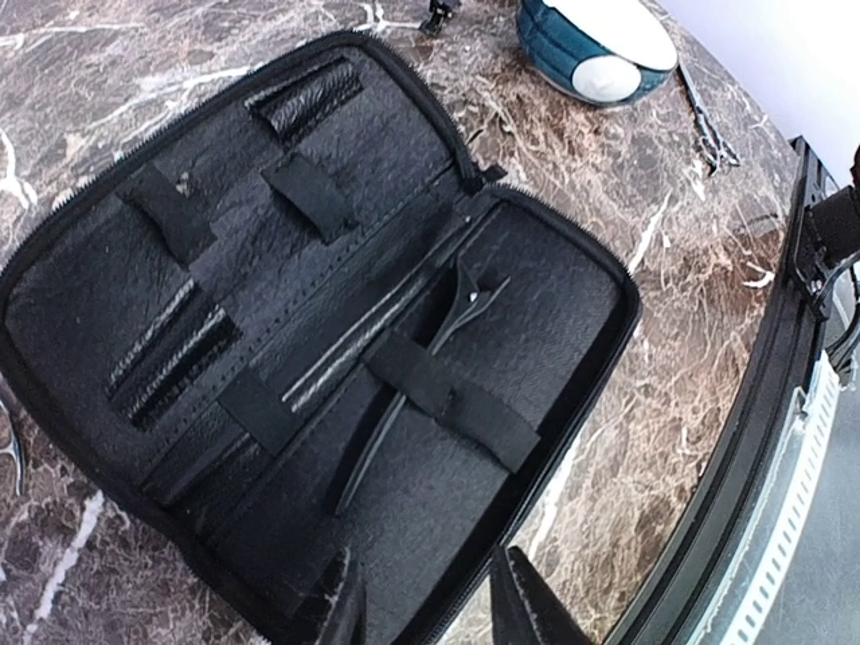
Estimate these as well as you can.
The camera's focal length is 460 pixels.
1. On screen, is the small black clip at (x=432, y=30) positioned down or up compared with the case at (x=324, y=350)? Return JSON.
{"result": "up"}
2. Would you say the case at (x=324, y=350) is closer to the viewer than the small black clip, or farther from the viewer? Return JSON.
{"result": "closer"}
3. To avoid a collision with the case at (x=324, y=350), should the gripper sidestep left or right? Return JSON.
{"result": "right"}
